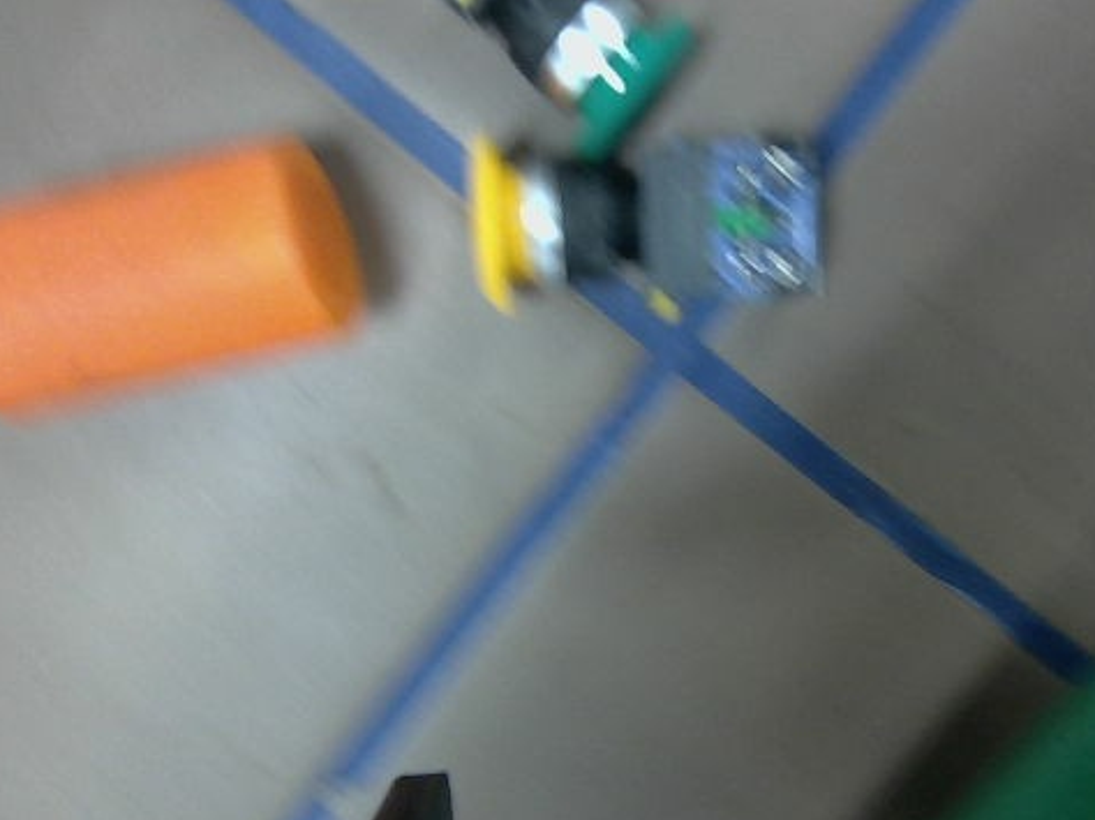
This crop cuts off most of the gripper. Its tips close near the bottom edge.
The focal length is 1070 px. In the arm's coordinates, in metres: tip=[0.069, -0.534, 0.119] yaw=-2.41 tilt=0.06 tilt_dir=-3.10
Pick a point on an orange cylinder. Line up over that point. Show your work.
Orange cylinder: at (130, 278)
Going straight down, the gripper lands at: (714, 552)
Error right in the image ≈ -0.125 m
Error up in the image ≈ 0.077 m
Image right, in the arm's axes = (cos(yaw), sin(yaw)) = (cos(-2.41), sin(-2.41)) = (-0.744, -0.668)
Image up, in the arm's axes = (-sin(yaw), cos(yaw)) = (0.668, -0.744)
Move = error right × image right + error up × image up = -0.125 × (-0.744, -0.668) + 0.077 × (0.668, -0.744) = (0.144, 0.026) m
Goal = tip + move = (0.069, -0.534) + (0.144, 0.026) = (0.213, -0.508) m
Length of the move = √(0.144² + 0.026²) = 0.146 m
Already lined up (within 0.02 m)? 0.146 ≥ 0.02, so no
